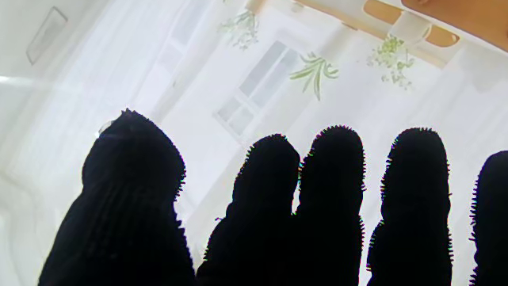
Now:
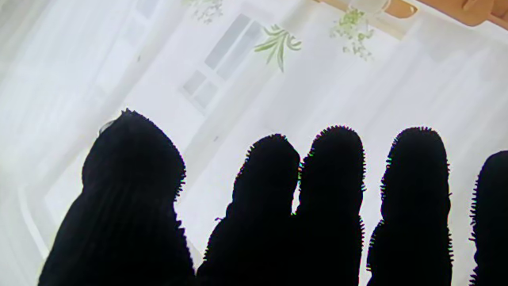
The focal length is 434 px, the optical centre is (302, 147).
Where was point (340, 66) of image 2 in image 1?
[378, 96]
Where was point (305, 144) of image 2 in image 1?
hidden
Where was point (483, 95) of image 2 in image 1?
out of view
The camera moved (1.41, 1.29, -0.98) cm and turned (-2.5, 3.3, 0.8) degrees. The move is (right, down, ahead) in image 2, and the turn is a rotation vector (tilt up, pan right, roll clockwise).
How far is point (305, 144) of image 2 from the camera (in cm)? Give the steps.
Match in image 1: hidden, so can't triangulate
Depth by eye ≈ 51.7 cm
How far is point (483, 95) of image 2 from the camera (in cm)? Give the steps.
Match in image 1: out of view, so can't triangulate
Depth by eye ≈ 44.1 cm
